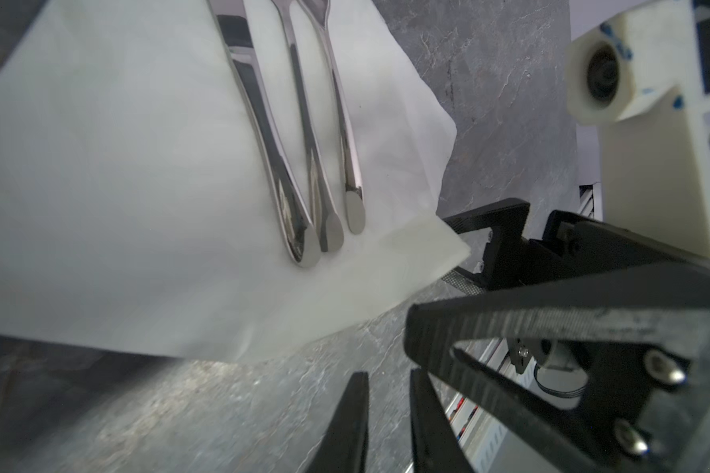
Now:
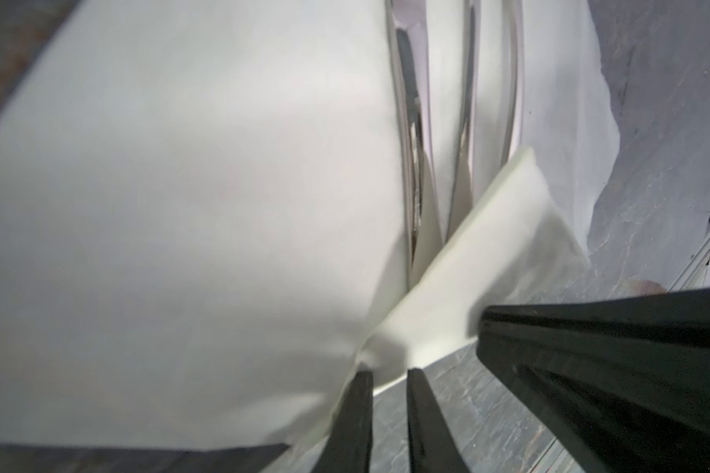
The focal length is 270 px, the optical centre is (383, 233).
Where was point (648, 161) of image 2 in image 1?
[494, 141]
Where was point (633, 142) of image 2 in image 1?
[473, 127]
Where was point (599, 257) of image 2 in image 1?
hidden
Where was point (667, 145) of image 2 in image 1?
[509, 129]
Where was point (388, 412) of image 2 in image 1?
[285, 334]
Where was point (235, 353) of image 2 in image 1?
[138, 276]
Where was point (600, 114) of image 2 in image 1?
[430, 107]
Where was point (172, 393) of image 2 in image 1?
[89, 303]
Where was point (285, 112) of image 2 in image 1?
[157, 111]
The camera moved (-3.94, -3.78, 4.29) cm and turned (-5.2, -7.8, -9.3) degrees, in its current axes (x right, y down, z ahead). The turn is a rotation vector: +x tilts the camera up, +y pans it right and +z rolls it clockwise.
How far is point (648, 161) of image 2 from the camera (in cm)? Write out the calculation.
Match in image 1: (494, 141)
Lens distortion: small
With the camera's turn undone = (494, 141) rotated by (5.2, 7.8, 9.3) degrees = (562, 129)
Parallax in x = 562 − 648 = -86 px
Pixels from centre = 562 − 383 = 179 px
Depth = (focal length × move right − pixels from centre × move ahead) / parallax = (270 × (-3.94) − 179 × 4.29) / (-86) = (-1063.8 − 767.91) / (-86) = -1831.71 / (-86) = 21.3 cm
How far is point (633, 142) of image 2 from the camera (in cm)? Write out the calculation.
Match in image 1: (473, 127)
Lens distortion: small
With the camera's turn undone = (473, 127) rotated by (5.2, 7.8, 9.3) degrees = (541, 111)
Parallax in x = 541 − 633 = -92 px
Pixels from centre = 541 − 383 = 158 px
Depth = (focal length × move right − pixels from centre × move ahead) / parallax = (270 × (-3.94) − 158 × 4.29) / (-92) = (-1063.8 − 677.82) / (-92) = -1741.62 / (-92) = 18.9 cm
